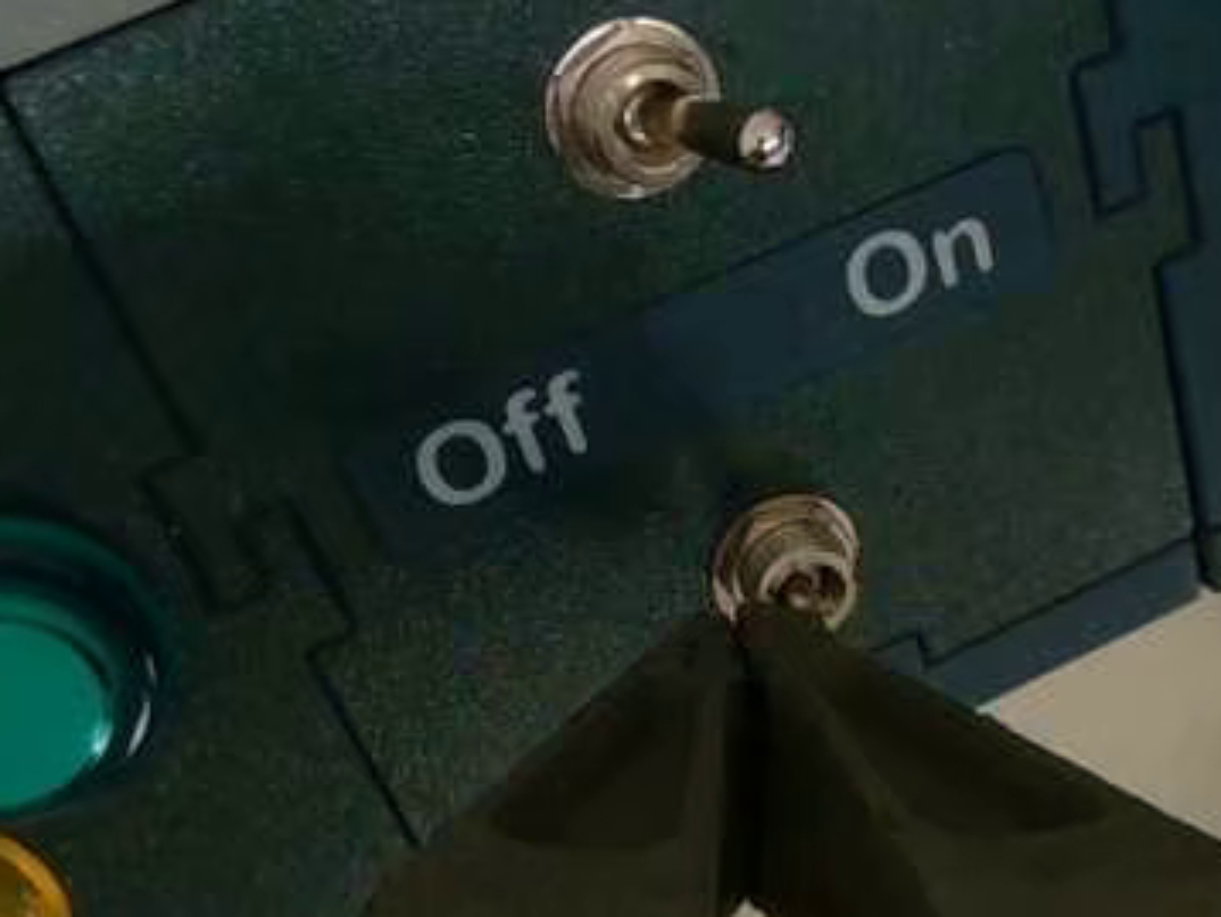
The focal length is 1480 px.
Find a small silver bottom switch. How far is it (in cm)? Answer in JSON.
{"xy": [779, 560], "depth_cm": 15.8}
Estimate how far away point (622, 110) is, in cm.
13.4
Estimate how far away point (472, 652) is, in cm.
15.6
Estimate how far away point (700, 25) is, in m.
0.14
